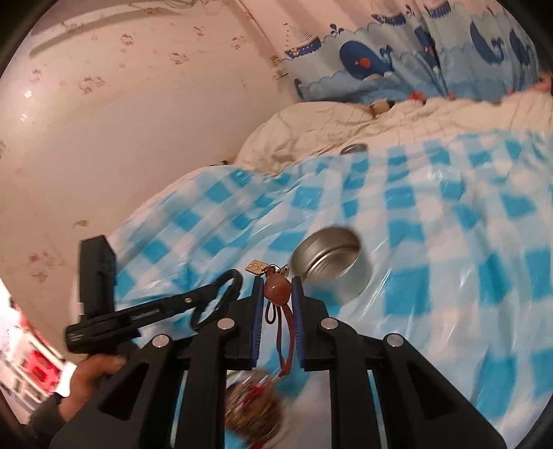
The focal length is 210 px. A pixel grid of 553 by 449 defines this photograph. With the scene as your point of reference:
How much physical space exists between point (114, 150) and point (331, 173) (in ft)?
2.727

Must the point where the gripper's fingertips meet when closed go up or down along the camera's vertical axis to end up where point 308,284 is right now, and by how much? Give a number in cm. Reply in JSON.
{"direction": "down", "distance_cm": 2.2}

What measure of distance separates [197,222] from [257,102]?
1026mm

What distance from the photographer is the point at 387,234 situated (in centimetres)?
27.6

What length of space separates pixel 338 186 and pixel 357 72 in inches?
31.57

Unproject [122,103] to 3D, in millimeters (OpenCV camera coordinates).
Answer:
(-681, -563, 614)

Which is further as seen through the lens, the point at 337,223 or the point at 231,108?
the point at 231,108

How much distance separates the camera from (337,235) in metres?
0.281

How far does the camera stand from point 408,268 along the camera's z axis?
20.0cm

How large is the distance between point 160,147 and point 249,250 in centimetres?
71.7

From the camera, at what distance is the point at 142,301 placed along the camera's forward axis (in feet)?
1.140

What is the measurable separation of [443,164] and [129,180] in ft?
3.328

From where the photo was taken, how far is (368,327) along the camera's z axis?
0.605 feet

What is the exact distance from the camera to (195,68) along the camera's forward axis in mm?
834

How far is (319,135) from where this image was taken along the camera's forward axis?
83.9 centimetres

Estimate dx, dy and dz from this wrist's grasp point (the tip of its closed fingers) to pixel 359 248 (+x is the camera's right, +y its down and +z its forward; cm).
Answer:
(9.0, -1.8, 9.3)

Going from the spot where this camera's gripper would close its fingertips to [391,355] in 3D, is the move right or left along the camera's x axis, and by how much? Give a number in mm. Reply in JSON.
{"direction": "right", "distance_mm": 39}

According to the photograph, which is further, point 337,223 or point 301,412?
point 337,223

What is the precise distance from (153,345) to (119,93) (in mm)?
1073

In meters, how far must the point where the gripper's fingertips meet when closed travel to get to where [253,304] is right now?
0.037

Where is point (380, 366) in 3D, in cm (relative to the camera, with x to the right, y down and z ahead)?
(3.8, 5.0, 6.0)

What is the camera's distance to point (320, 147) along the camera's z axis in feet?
2.655

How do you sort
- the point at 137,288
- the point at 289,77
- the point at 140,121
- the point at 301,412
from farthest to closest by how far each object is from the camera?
1. the point at 289,77
2. the point at 140,121
3. the point at 137,288
4. the point at 301,412

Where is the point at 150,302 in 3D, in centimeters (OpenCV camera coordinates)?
(-10.8, 6.0, 15.0)

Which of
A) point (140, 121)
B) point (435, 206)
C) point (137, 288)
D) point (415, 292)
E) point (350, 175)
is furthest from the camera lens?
point (140, 121)

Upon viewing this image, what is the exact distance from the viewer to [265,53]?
3.029 feet

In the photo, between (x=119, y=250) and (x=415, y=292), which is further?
(x=119, y=250)
